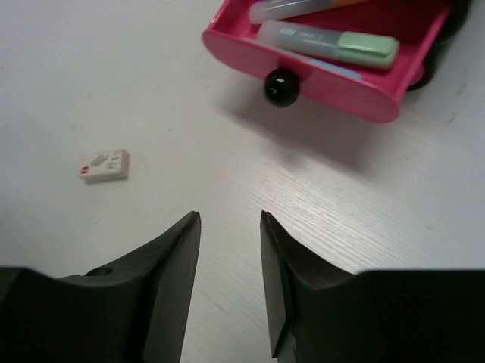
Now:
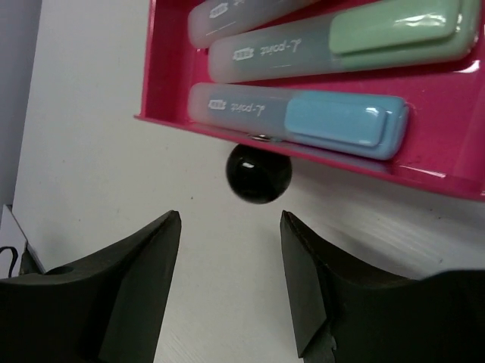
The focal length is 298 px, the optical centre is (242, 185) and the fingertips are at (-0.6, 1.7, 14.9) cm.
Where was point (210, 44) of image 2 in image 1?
[262, 22]
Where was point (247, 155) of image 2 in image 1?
[281, 74]
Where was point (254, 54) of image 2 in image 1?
[294, 33]
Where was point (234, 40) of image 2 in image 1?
[281, 23]
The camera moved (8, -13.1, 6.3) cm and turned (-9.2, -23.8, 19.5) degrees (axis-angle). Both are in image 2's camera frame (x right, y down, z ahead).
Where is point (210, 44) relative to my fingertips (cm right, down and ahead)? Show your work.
Match in image 1: (262, 22)
Lens distortion: small
Corrected for the turn = (262, 22) rotated by (9.2, 23.8, -19.5) degrees = (325, -84)
Parallax in y = -84 - 44 = -128 px
Pixels from centre = -84 - 185 = -269 px
Depth = (focal length × move down - pixels from centre × move ahead) / parallax = (298 × (-13.1) - (-269) × 6.3) / (-128) = (-3903.8 - (-1694.7)) / (-128) = -2209.1 / (-128) = 17.3 cm
Right of the camera = (x - centre x) × depth / focal length = (210 - 242) × 17.3 / 298 = -1.9 cm
Down from the camera = (y - centre y) × depth / focal length = (44 - 185) × 17.3 / 298 = -8.2 cm
From the fingertips = (right, down, depth) - fingertips = (-1.9, -8.2, 17.3) - (-0.6, 1.7, 14.9) = (-1.3, -9.9, 2.4) cm
Between the fingers? no
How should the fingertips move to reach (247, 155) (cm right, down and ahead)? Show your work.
Match in image 1: (281, 74)
Lens distortion: small
Corrected for the turn = (281, 74) rotated by (9.2, 23.8, -19.5) degrees = (369, -36)
Parallax in y = -36 - 155 = -191 px
Pixels from centre = -36 - 185 = -221 px
Depth = (focal length × move down - pixels from centre × move ahead) / parallax = (298 × (-13.1) - (-221) × 6.3) / (-191) = (-3903.8 - (-1392.3)) / (-191) = -2511.5 / (-191) = 13.1 cm
Right of the camera = (x - centre x) × depth / focal length = (247 - 242) × 13.1 / 298 = 0.2 cm
Down from the camera = (y - centre y) × depth / focal length = (155 - 185) × 13.1 / 298 = -1.3 cm
From the fingertips = (right, down, depth) - fingertips = (0.2, -1.3, 13.1) - (-0.6, 1.7, 14.9) = (0.8, -3.0, -1.8) cm
Between the fingers? no
